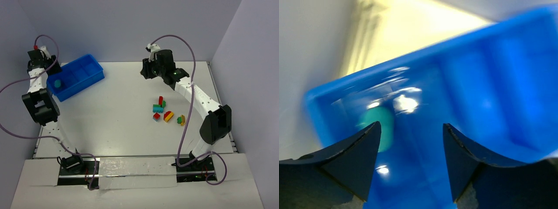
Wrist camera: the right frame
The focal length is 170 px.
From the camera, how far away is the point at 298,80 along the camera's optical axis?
0.532 feet

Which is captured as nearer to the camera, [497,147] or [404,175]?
[404,175]

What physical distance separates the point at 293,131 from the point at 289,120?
0.018 metres

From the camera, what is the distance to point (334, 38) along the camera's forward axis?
217 mm

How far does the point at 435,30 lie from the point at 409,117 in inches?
5.82

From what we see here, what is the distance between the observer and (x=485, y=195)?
2.52 inches

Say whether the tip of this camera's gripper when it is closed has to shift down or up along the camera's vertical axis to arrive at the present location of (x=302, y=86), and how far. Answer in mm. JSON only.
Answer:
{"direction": "up", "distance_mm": 37}

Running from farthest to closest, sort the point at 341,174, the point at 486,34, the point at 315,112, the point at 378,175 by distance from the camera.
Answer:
1. the point at 378,175
2. the point at 486,34
3. the point at 315,112
4. the point at 341,174

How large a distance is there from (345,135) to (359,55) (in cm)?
13.7

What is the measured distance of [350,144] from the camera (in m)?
0.093

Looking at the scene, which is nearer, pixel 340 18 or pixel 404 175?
pixel 340 18

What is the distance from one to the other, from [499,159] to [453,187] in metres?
0.056

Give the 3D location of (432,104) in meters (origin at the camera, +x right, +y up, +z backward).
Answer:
(0.023, 0.001, -0.274)

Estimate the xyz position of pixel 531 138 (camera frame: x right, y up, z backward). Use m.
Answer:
(0.166, -0.048, -0.247)

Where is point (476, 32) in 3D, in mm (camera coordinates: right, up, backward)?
(70, 87, -202)

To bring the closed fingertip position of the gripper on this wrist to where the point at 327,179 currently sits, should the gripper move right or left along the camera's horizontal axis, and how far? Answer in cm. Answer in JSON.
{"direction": "left", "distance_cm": 3.1}

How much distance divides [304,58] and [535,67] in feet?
1.110

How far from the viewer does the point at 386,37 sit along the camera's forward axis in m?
0.269

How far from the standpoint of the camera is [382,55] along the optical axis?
0.268 m

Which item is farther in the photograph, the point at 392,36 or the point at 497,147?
the point at 497,147

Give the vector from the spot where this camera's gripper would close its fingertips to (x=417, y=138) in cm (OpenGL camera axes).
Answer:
(0.5, -3.4, -12.2)

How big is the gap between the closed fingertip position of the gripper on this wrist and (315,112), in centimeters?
10.4

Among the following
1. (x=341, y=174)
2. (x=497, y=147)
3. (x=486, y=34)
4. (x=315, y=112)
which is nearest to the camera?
(x=341, y=174)

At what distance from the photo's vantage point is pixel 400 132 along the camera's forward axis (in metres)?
0.267

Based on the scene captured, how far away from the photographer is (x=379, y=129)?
0.153 m

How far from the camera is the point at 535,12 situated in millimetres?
215

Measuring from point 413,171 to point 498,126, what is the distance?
0.541 ft
